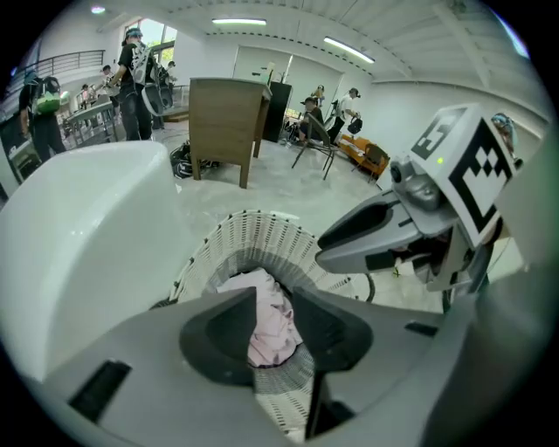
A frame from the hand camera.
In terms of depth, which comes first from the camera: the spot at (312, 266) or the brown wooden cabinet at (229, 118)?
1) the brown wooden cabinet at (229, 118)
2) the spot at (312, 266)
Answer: 2
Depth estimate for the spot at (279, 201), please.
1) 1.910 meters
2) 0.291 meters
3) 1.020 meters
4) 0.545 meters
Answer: 3
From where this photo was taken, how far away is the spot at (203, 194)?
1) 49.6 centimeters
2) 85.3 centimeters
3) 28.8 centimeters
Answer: 2
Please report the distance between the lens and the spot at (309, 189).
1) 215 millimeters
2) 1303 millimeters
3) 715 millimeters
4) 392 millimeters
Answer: 2
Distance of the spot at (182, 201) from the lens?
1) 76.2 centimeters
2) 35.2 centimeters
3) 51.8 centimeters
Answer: 1
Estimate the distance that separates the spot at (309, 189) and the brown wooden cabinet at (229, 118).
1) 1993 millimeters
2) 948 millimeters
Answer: 2
